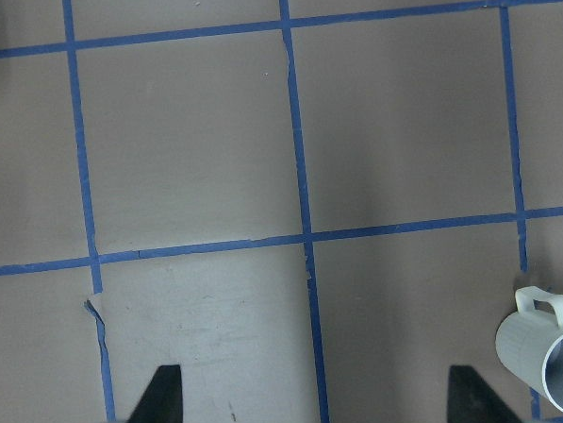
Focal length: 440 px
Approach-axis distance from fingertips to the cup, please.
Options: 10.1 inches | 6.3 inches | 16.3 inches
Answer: 10.1 inches
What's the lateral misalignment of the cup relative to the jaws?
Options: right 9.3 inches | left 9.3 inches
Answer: right 9.3 inches
